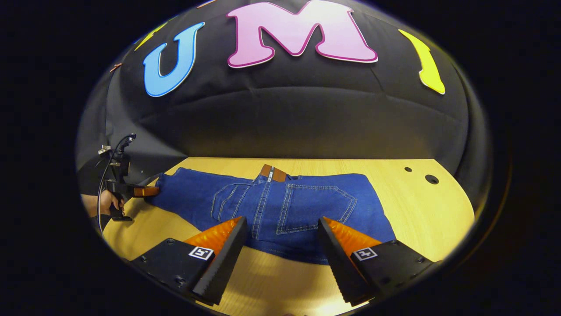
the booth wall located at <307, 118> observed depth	35.5 centimetres.
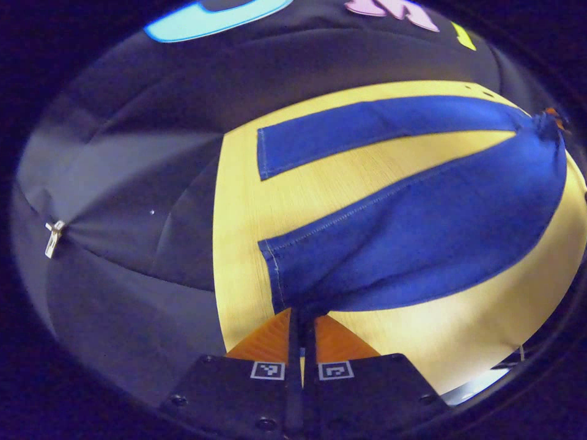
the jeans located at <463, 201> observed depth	16.1 centimetres.
